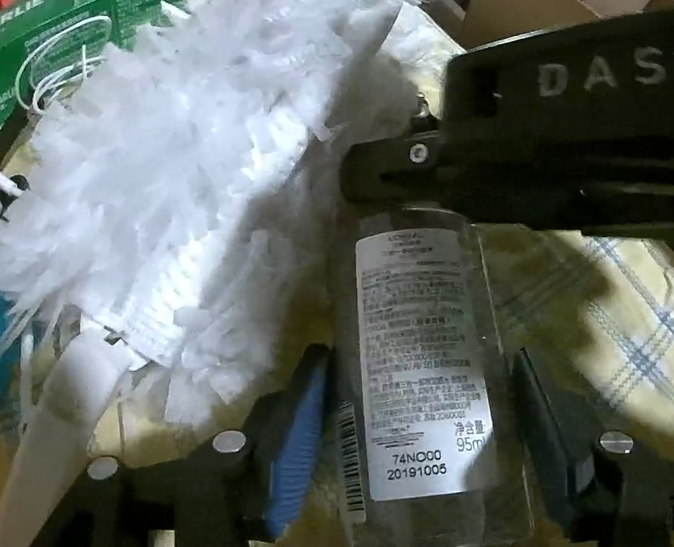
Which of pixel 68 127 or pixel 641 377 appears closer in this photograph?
pixel 68 127

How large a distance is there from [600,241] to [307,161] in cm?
12.9

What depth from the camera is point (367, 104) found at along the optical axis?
5.24 inches

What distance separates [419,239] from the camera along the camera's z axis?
0.366 ft

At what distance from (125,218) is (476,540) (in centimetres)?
11.5

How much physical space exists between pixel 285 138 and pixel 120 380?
8.8 centimetres

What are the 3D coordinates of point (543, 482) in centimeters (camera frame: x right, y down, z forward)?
(4.0, 4.4, 7.7)

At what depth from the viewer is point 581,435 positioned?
0.242 feet

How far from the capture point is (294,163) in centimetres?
12.9

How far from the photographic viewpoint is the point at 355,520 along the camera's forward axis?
0.097 metres

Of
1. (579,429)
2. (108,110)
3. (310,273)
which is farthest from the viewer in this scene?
(310,273)

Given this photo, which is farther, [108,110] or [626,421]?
[626,421]

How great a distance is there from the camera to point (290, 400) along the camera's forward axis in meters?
0.098

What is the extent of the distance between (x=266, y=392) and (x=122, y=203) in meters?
0.066

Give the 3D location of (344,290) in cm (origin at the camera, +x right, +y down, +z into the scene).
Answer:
(0.2, 0.4, 11.6)

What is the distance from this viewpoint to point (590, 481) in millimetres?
65

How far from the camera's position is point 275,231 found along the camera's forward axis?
13.3 cm

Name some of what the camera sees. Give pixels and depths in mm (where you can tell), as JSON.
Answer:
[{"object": "clear bottle", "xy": [428, 394]}, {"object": "white duster", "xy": [197, 185], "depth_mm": 116}, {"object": "checked bench", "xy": [608, 300], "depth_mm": 151}]
